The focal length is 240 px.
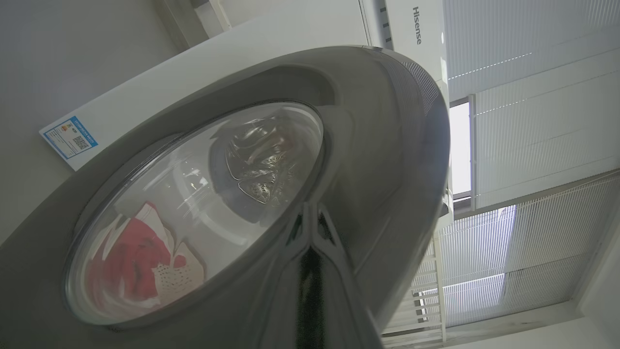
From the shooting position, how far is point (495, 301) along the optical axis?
6.889 ft

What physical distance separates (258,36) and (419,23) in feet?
0.810

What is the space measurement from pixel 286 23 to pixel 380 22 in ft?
0.469

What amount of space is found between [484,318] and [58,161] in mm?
3243

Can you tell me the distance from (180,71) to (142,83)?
7.9 cm

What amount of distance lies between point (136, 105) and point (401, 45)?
0.476 metres

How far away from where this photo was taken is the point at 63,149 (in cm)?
48.7

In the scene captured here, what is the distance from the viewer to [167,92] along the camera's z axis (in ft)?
1.360

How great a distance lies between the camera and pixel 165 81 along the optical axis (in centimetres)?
40.5

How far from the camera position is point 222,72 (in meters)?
0.392

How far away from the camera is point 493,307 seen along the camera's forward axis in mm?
2144

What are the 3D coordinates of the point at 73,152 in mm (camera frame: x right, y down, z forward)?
(-517, -35, 489)

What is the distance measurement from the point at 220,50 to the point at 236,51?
0.087 feet

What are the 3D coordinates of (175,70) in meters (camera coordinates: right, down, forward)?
(-0.230, -0.168, 0.394)

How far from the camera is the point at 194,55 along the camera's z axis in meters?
0.383

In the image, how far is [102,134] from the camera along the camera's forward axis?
463 millimetres

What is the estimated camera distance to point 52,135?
47.0 centimetres

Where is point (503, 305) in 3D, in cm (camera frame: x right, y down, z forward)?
(181.2, 128.7, 213.0)
